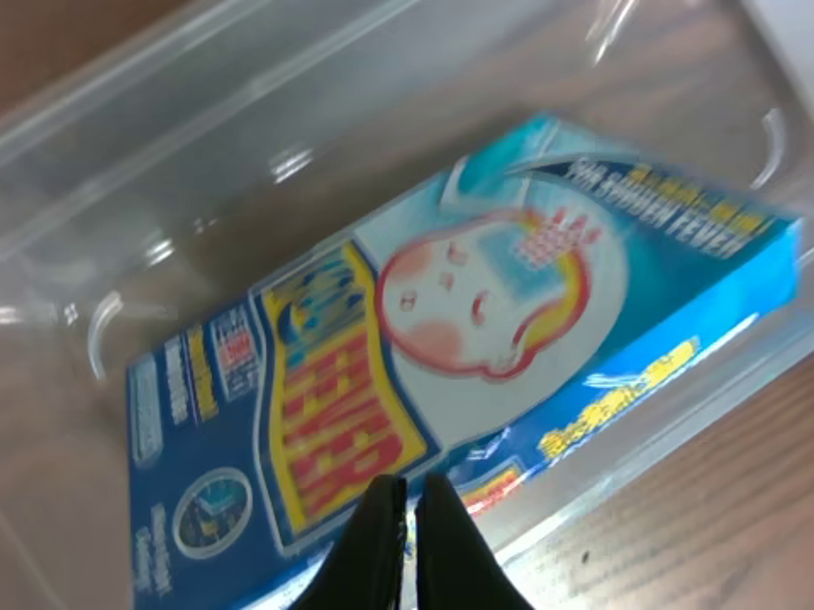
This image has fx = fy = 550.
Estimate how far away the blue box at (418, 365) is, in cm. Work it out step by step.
True size ≈ 16.9 cm
Edge pixels: (132, 538), (715, 188)
Size in pixels = √((715 - 132)² + (538 - 188)²) = 680 px
Depth = focal length · true size / size in pixels = 550 · 16.9 / 680 = 13.7 cm
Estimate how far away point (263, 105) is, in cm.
21.4
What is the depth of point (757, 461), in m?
0.22
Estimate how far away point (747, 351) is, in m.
0.23
